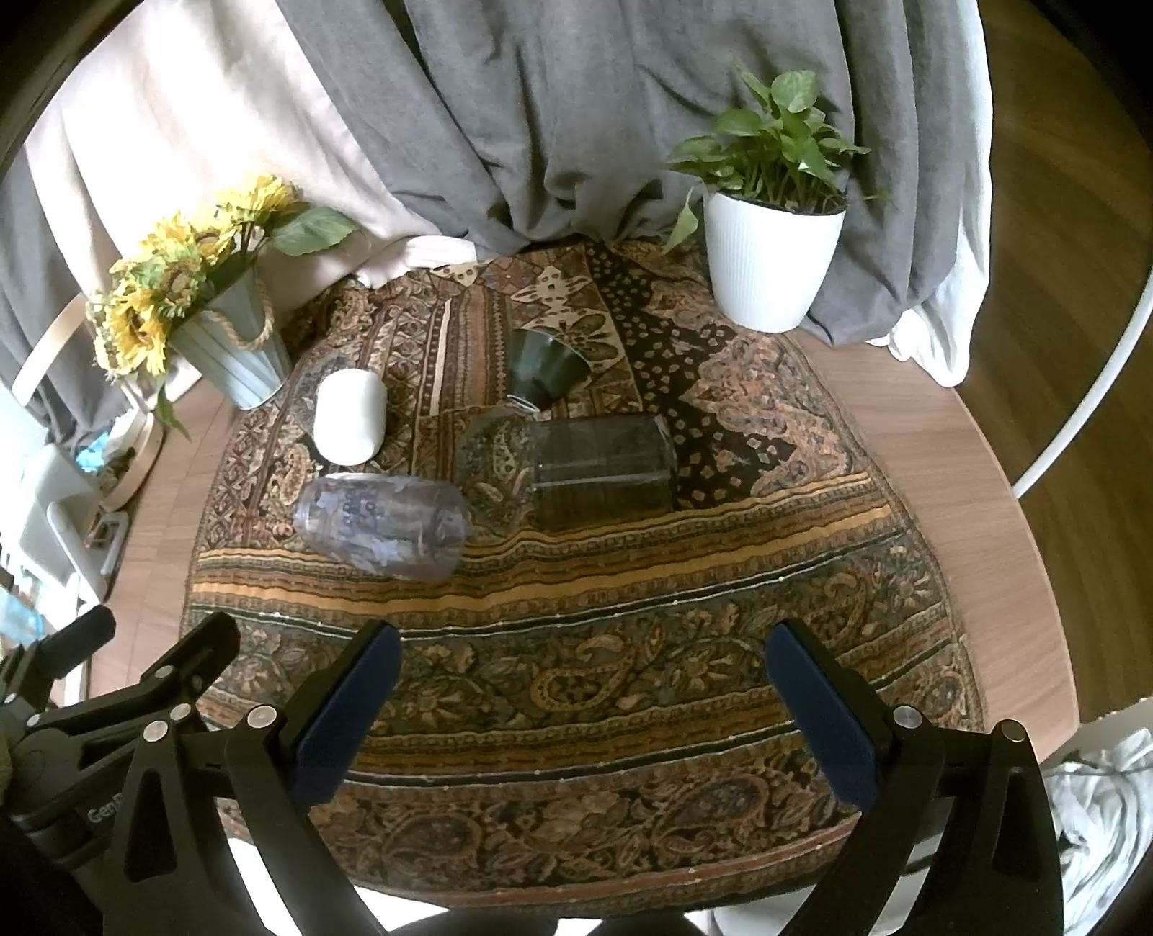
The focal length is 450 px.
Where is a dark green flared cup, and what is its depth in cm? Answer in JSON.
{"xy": [546, 369], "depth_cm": 34.8}
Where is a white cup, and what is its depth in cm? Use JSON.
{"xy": [350, 415], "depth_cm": 33.6}
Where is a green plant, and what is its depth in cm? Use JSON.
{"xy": [788, 154], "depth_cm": 24.7}
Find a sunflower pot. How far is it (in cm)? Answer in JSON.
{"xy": [231, 343], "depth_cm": 36.0}
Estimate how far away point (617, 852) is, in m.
0.19
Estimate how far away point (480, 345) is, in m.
0.45
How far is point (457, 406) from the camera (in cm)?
39.7
